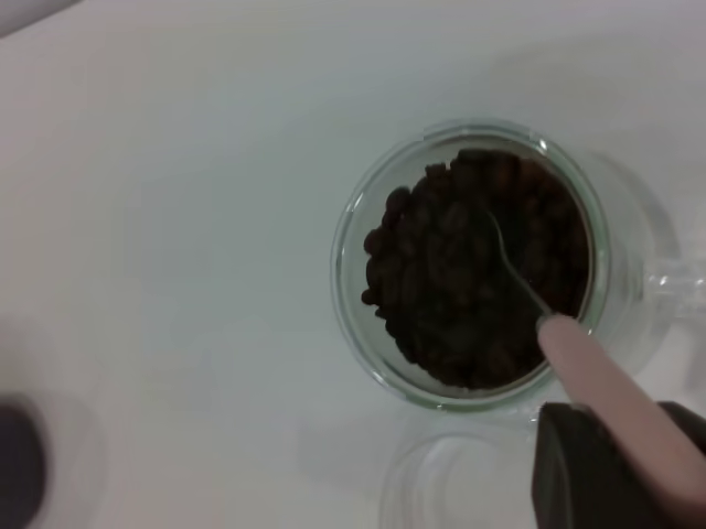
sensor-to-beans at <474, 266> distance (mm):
207
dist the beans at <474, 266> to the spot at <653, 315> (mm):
80
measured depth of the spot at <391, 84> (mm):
309
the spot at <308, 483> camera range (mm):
313
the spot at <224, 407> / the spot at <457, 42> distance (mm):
208
